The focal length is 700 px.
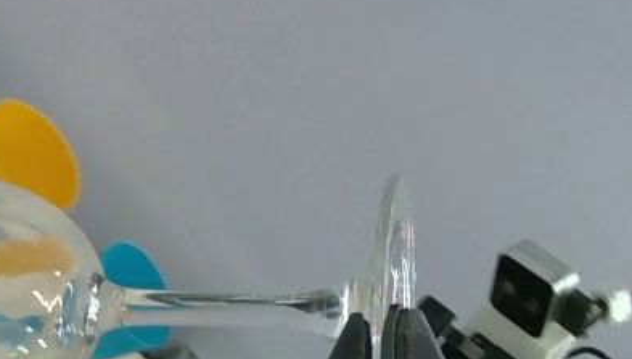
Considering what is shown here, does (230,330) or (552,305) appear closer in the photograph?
(552,305)

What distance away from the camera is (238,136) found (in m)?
0.747

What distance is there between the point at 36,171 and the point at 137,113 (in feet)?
0.731

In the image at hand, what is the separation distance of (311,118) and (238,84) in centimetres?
8.0

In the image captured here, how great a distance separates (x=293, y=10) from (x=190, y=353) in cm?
44.8

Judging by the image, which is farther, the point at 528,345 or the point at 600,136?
the point at 600,136

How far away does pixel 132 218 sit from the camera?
0.805 metres

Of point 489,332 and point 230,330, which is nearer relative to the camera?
point 489,332

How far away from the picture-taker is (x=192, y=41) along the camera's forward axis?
70.5 centimetres

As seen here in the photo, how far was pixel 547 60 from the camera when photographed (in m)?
0.665

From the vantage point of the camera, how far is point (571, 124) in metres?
0.692

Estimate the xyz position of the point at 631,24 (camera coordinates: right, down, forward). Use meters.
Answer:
(0.297, -0.146, 0.639)

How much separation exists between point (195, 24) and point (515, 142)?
339mm

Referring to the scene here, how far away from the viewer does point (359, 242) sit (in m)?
0.790

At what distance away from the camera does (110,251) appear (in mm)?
560

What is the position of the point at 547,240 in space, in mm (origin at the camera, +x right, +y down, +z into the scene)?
(261, 69, 757)

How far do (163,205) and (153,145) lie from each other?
7.2cm

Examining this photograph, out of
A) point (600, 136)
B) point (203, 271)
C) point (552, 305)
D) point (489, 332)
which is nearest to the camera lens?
point (552, 305)

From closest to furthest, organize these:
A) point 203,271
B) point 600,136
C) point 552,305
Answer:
point 552,305, point 600,136, point 203,271

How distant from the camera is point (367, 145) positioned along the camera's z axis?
0.732m

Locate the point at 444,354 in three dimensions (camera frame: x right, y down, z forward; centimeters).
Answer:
(7.5, 10.2, 39.2)

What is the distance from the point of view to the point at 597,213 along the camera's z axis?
2.411 feet

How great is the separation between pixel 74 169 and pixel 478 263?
450 millimetres
